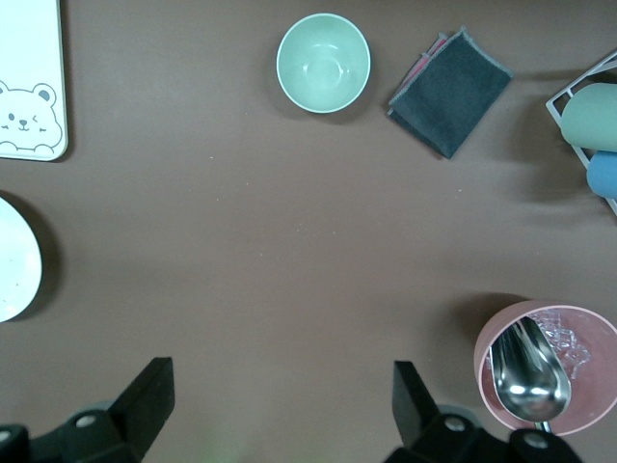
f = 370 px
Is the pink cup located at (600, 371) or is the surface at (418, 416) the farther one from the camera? The pink cup located at (600, 371) sits farther back.
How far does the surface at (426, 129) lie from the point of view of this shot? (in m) Depth: 0.524 m.
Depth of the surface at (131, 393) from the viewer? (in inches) Approximately 4.8 in.
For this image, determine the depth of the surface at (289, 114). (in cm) I'd say 54.3 cm.
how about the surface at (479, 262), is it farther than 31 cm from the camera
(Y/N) Y.
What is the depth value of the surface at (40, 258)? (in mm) Maybe 576 mm.
